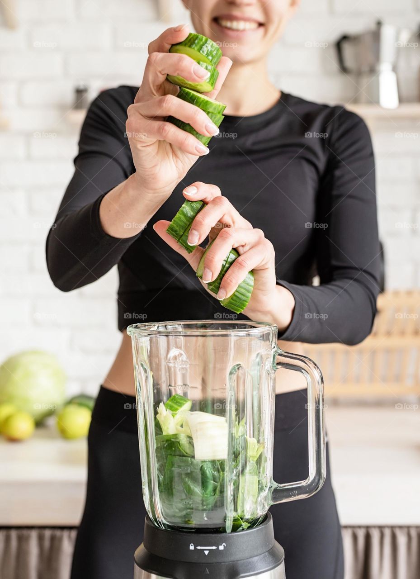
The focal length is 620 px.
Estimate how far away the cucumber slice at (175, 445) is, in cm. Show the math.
Edges: (155, 441), (193, 446)
Real size ≈ 2.8 cm
Apparent size = √((193 - 155)² + (446 - 441)²) = 38 px
Distance from the camera = focal length · real size / apparent size = 620 · 2.8 / 38 = 45.7 cm
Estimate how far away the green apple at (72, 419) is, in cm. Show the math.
Edges: (74, 404), (74, 440)
Real size ≈ 7.7 cm
Apparent size = 440 - 404 = 36 px
Distance from the camera = focal length · real size / apparent size = 620 · 7.7 / 36 = 132.6 cm
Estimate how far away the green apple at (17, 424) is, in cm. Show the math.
Edges: (0, 428), (34, 428)
Real size ≈ 7.3 cm
Apparent size = 34 - 0 = 34 px
Distance from the camera = focal length · real size / apparent size = 620 · 7.3 / 34 = 133.1 cm
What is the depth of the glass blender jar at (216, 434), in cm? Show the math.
Edges: (227, 321), (227, 578)
Real size ≈ 19.6 cm
Apparent size = 578 - 321 = 257 px
Distance from the camera = focal length · real size / apparent size = 620 · 19.6 / 257 = 47.3 cm
